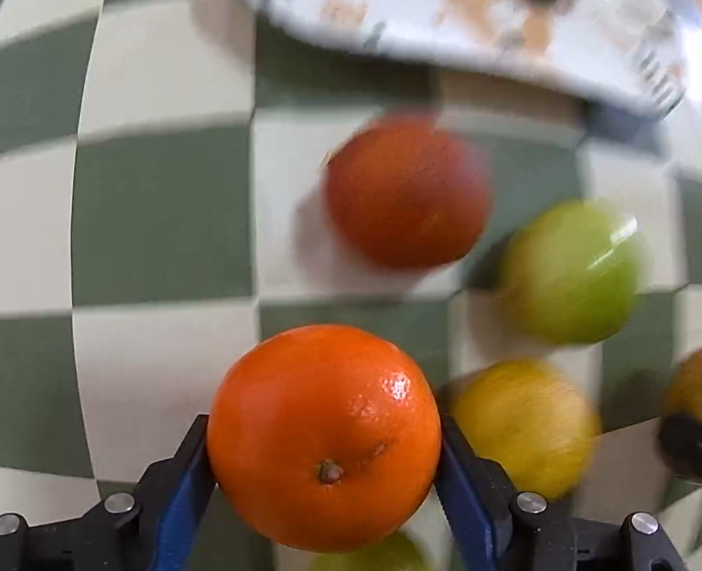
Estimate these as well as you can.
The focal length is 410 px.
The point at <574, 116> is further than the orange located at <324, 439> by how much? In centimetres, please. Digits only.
10.4
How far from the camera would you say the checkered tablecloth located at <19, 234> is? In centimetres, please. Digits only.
14.6
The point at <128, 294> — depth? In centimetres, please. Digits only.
15.4
